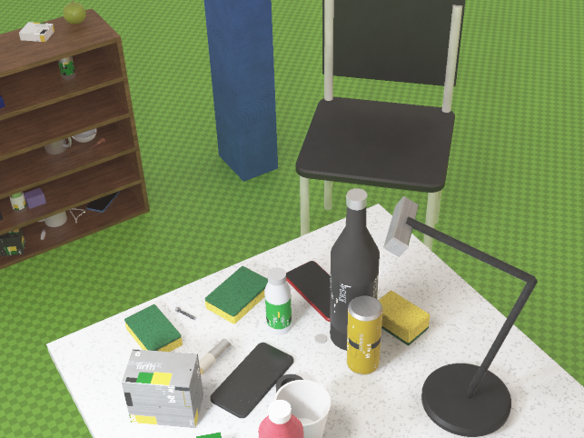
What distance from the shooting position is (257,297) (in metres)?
1.51

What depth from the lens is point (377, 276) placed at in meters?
1.35

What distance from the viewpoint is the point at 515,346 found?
1.43 meters

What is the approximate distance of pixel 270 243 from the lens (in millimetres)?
2971

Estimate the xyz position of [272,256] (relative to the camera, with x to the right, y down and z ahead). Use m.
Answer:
(-0.036, 0.070, 1.610)

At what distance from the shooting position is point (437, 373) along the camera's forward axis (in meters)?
1.36

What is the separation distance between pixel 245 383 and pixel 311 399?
5.03 inches

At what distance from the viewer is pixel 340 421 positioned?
1.32m

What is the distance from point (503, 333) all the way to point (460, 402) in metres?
0.16

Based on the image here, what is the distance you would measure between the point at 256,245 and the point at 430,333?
1550 millimetres

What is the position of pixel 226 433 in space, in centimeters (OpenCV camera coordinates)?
(-9.9, 32.7, 130.8)

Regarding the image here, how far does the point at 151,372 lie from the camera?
1277 mm

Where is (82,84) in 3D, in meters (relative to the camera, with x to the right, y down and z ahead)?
(-0.664, -0.427, 2.719)

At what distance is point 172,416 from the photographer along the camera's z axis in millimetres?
1304

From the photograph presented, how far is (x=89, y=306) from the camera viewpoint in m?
2.75

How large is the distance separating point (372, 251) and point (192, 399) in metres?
0.35
